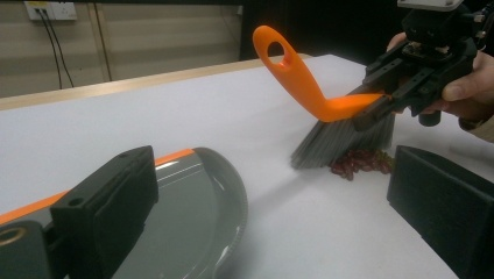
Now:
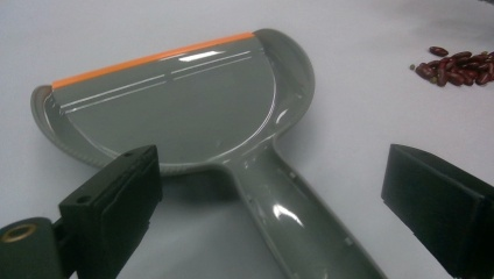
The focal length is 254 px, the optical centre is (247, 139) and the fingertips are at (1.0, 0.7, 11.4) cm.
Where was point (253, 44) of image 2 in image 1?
[195, 159]
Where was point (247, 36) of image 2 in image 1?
[190, 152]
